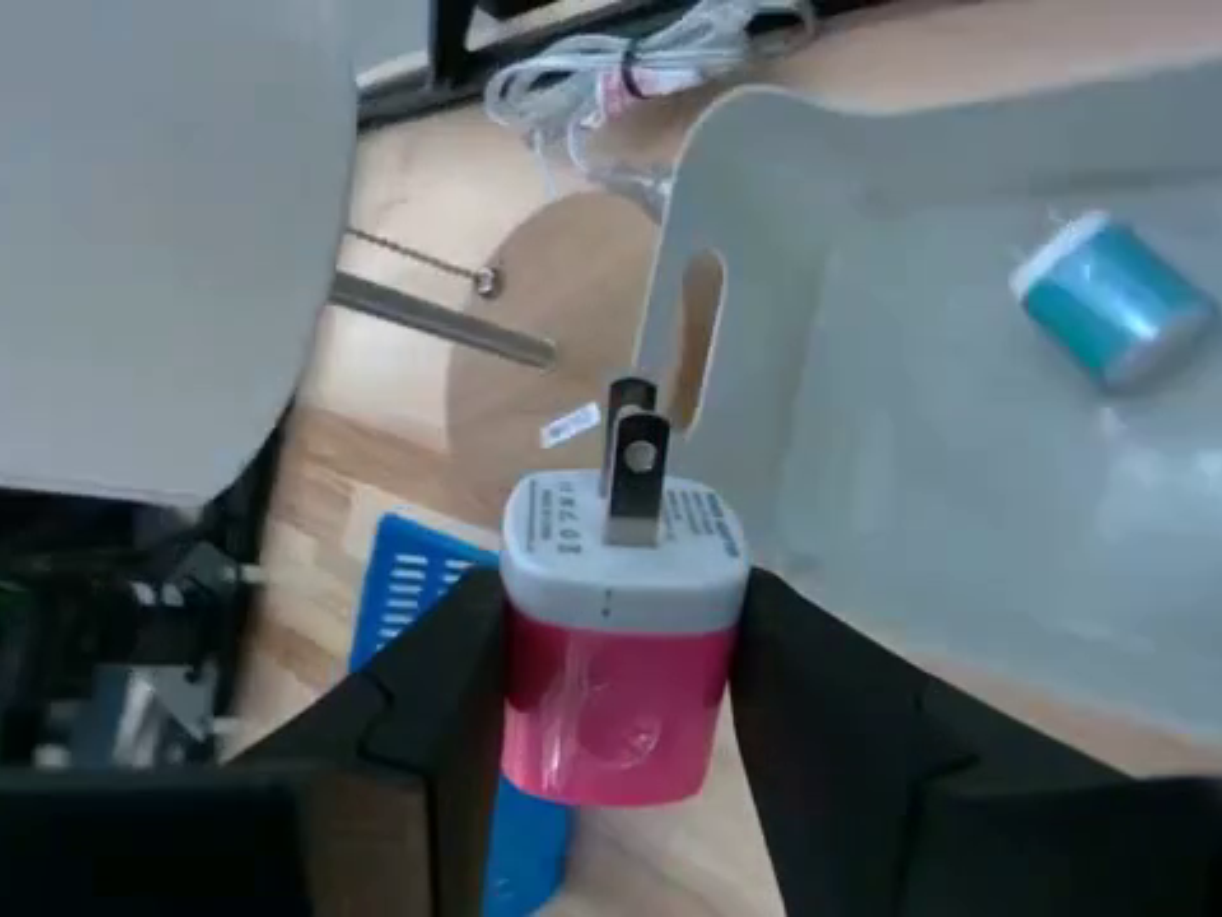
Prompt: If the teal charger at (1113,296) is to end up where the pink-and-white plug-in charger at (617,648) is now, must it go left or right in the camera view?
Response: left

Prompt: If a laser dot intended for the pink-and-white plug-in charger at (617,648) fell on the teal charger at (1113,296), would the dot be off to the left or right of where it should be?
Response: right

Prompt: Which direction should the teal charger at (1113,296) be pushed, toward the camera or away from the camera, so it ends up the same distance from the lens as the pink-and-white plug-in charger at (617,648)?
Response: toward the camera

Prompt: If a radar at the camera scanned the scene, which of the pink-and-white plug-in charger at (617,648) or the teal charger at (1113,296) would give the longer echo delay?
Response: the teal charger

